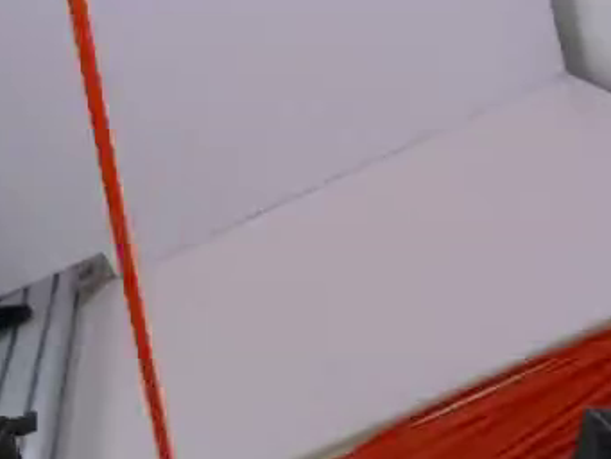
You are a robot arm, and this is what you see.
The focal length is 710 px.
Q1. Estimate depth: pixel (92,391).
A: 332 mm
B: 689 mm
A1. B

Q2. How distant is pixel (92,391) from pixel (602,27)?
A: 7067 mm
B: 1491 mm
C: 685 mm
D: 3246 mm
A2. C

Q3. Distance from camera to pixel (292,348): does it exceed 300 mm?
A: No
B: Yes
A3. B

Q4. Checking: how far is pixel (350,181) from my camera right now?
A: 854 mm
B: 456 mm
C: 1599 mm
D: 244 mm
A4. A

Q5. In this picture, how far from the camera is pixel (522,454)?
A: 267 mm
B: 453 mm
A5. B

